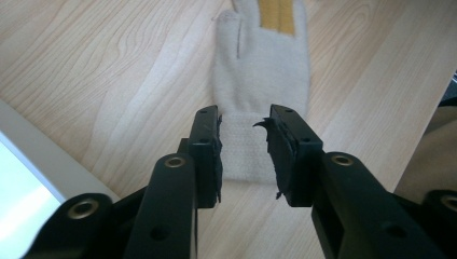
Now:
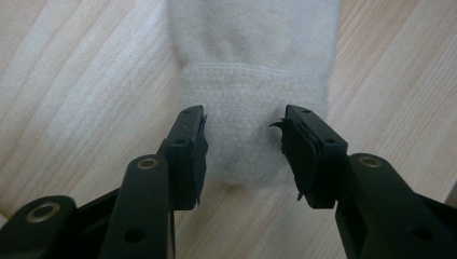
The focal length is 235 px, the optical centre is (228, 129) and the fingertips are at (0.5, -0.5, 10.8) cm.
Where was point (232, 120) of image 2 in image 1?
[251, 143]
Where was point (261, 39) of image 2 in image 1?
[265, 100]
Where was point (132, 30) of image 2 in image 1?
[190, 94]
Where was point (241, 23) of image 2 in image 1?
[255, 92]
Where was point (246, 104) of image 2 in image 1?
[258, 134]
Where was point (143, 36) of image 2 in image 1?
[196, 97]
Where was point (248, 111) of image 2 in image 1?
[259, 138]
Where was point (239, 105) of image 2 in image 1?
[254, 134]
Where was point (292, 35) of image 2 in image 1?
[283, 98]
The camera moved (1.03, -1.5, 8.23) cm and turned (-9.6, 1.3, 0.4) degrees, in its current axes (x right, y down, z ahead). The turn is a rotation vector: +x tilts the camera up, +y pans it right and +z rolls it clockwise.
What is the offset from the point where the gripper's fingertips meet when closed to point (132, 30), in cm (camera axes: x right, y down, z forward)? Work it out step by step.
In image 1: (190, 94)
Lens distortion: small
With the camera's turn undone = (190, 94) rotated by (9.6, -1.3, -0.4) degrees = (182, 52)
Disparity in x = 182 - 132 = 50 px
Pixels from centre = 182 - 228 = -46 px
Depth = (focal length · move right - pixels from centre · move ahead) / disparity = (235 · 1.03 - (-46) · 8.23) / 50 = (242.05 - (-378.58)) / 50 = 620.63 / 50 = 12.4 cm
Right of the camera = (x - centre x) · depth / focal length = (132 - 228) · 12.4 / 235 = -5.1 cm
Down from the camera = (y - centre y) · depth / focal length = (30 - 129) · 12.4 / 235 = -5.2 cm
From the fingertips = (right, down, depth) - fingertips = (-5.1, -5.2, 12.4) - (0.5, -0.5, 10.8) = (-5.6, -4.7, 1.6) cm
Is that point where the fingertips would close? no
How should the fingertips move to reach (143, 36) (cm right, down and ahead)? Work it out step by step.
In image 1: (196, 97)
Lens distortion: small
With the camera's turn undone = (196, 97) rotated by (9.6, -1.3, -0.4) degrees = (189, 56)
Disparity in x = 189 - 143 = 46 px
Pixels from centre = 189 - 228 = -39 px
Depth = (focal length · move right - pixels from centre · move ahead) / disparity = (235 · 1.03 - (-39) · 8.23) / 46 = (242.05 - (-320.97)) / 46 = 563.02 / 46 = 12.2 cm
Right of the camera = (x - centre x) · depth / focal length = (143 - 228) · 12.2 / 235 = -4.4 cm
Down from the camera = (y - centre y) · depth / focal length = (36 - 129) · 12.2 / 235 = -4.8 cm
From the fingertips = (right, down, depth) - fingertips = (-4.4, -4.8, 12.2) - (0.5, -0.5, 10.8) = (-4.9, -4.3, 1.4) cm
Is that point where the fingertips would close? no
